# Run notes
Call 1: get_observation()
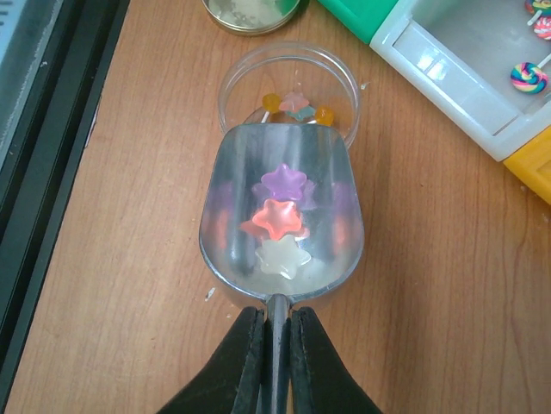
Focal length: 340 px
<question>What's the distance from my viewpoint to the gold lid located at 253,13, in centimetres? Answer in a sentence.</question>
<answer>It's roughly 27.5 cm from the lens.</answer>
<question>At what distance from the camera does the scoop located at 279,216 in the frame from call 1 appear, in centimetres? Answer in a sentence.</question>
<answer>That's 12.6 cm.</answer>
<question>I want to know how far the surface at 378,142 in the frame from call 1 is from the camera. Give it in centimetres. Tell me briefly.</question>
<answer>Maybe 25.1 cm.</answer>
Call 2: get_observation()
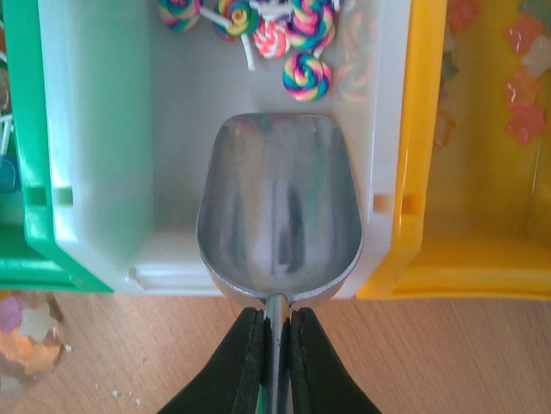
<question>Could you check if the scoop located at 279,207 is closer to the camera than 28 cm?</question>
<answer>Yes</answer>
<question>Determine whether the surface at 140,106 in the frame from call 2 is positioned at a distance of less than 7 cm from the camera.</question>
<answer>No</answer>
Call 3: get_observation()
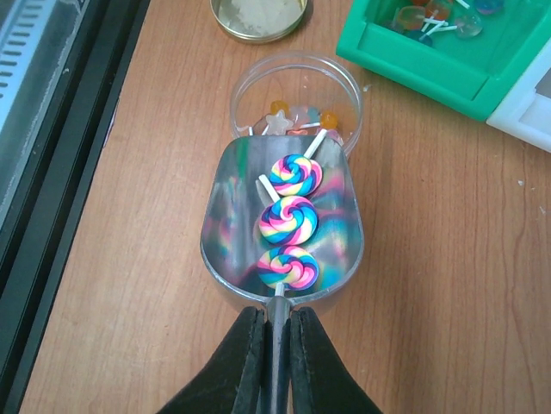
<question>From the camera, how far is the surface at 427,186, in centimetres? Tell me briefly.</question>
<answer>25.3 cm, roughly.</answer>
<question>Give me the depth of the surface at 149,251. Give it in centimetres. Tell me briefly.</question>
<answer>Roughly 24.5 cm from the viewpoint.</answer>
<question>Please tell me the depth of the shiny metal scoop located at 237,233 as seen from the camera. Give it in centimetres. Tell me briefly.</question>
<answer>Looks like 12.6 cm.</answer>
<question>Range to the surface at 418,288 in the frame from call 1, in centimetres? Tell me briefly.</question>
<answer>22.6 cm, roughly.</answer>
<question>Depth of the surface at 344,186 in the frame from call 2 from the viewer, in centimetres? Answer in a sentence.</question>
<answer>The surface at 344,186 in the frame from call 2 sits about 13.2 cm away.</answer>
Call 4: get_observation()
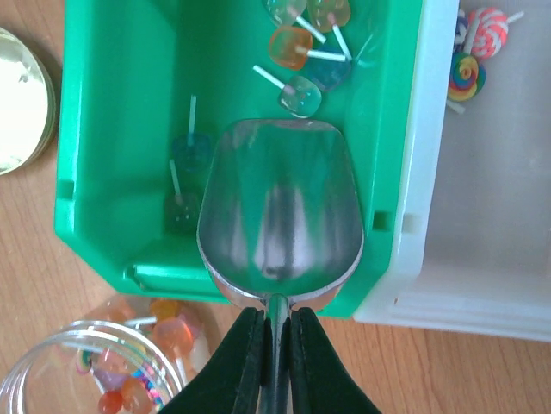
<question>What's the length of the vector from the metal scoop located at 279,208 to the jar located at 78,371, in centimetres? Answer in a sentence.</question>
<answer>That's roughly 18.3 cm.</answer>
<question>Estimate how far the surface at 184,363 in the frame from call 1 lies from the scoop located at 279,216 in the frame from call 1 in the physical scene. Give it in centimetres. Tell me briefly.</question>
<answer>Around 14.7 cm.</answer>
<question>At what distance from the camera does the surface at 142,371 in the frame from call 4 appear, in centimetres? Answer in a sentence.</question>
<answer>It's roughly 17.0 cm from the lens.</answer>
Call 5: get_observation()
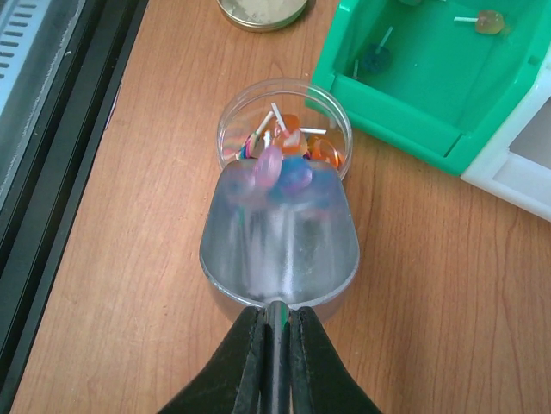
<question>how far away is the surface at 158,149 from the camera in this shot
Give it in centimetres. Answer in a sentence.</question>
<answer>It's roughly 26.7 cm from the lens.</answer>
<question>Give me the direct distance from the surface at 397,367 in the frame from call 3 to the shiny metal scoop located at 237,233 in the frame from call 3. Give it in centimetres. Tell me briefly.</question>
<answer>Roughly 16.3 cm in a straight line.</answer>
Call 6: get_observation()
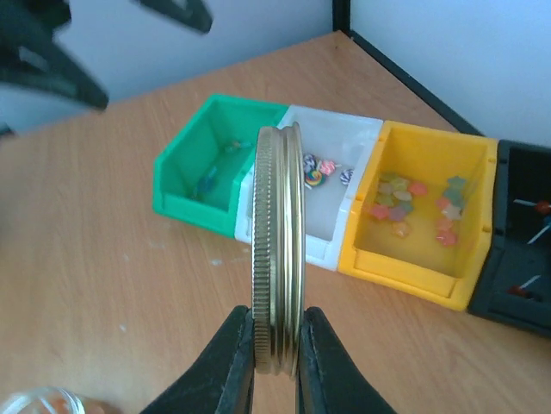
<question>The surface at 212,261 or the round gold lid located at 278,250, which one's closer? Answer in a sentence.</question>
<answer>The closer one is the round gold lid located at 278,250.</answer>
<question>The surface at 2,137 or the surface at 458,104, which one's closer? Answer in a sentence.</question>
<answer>The closer one is the surface at 458,104.</answer>
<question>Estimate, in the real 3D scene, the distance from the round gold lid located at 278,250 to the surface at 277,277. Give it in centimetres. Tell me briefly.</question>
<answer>0.6 cm or so.</answer>
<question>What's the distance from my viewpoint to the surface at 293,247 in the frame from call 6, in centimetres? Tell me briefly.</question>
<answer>Estimated at 8.1 cm.</answer>
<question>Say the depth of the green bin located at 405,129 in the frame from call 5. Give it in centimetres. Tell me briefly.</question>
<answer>22.8 cm.</answer>
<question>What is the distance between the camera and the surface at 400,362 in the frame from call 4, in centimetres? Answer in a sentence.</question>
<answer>I'd say 20.1 cm.</answer>
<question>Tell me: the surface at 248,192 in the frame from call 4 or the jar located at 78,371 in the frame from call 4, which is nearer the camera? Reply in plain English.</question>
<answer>The surface at 248,192 in the frame from call 4, by the look of it.</answer>
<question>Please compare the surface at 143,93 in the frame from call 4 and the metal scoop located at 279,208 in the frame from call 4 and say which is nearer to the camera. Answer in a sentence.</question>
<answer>The metal scoop located at 279,208 in the frame from call 4 is nearer.</answer>
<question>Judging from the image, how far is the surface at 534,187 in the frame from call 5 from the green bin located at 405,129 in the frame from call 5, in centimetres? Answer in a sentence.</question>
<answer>That's roughly 8.8 cm.</answer>
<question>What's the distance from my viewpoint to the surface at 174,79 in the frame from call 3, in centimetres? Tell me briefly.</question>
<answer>Somewhere near 28.6 cm.</answer>
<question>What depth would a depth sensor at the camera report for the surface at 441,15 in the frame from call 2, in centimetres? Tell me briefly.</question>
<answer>10.6 cm, roughly.</answer>
